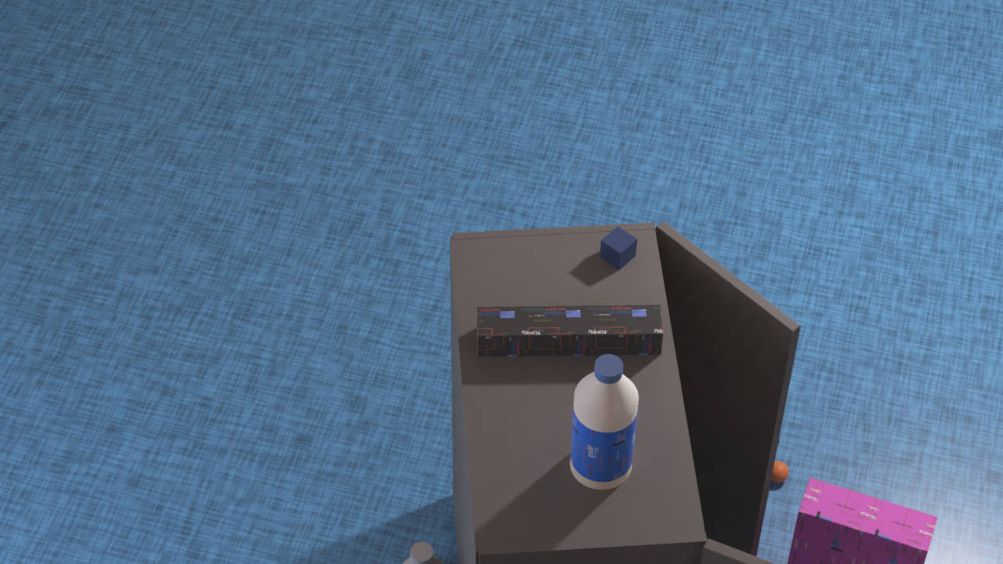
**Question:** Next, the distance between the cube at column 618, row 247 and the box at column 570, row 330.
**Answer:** My estimate is 0.5 feet.

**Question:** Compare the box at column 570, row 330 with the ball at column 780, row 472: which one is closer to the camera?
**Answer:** I'd say the box.

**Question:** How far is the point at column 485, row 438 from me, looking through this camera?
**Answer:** It's about 7.8 feet away.

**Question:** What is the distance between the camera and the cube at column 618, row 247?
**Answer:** 8.3 feet from the camera.

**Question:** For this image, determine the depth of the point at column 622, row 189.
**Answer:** Its depth is about 11.1 feet.

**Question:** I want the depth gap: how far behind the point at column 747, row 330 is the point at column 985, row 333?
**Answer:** Looks like 2.1 feet.

